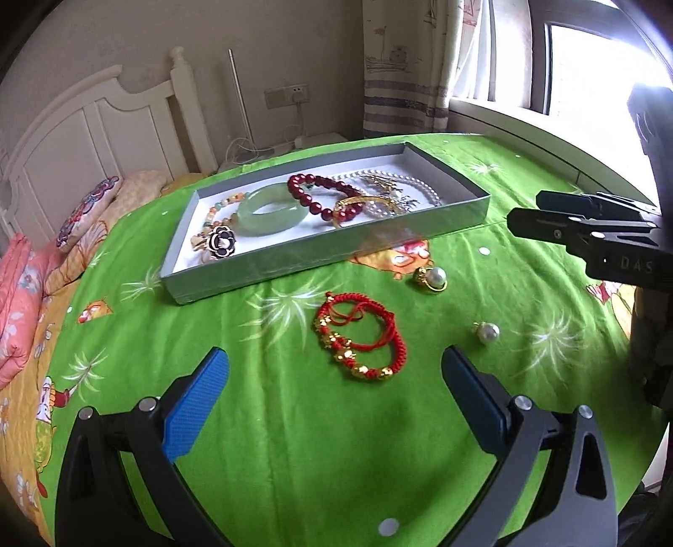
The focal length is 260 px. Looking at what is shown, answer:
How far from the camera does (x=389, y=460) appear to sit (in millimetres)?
103

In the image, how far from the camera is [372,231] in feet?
0.621

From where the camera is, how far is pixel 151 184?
763mm

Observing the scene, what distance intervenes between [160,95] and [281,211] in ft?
3.225

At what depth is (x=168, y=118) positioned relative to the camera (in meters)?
0.720

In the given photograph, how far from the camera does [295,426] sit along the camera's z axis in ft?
0.395

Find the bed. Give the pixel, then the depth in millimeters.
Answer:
(295, 442), 114 millimeters

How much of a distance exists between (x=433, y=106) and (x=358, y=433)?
0.701m

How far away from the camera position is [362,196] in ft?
0.777

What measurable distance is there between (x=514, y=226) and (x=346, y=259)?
0.128 m

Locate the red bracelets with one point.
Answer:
(360,337)

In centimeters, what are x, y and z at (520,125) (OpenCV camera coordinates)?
(37.8, -31.0, 35.8)

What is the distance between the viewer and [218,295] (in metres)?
0.193

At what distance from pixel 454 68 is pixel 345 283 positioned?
2.009 ft

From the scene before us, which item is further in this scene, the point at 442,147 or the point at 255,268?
the point at 442,147

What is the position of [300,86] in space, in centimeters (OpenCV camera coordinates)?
(-14.2, -77.1, 83.6)

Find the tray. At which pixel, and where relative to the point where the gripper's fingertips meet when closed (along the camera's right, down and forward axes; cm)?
(328,248), offset (-0.5, -5.6, 6.0)

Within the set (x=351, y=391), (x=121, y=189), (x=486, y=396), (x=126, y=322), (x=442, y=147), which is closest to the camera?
(x=486, y=396)

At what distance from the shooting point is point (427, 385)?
0.420 feet

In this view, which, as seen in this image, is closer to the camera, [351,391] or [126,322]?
[351,391]
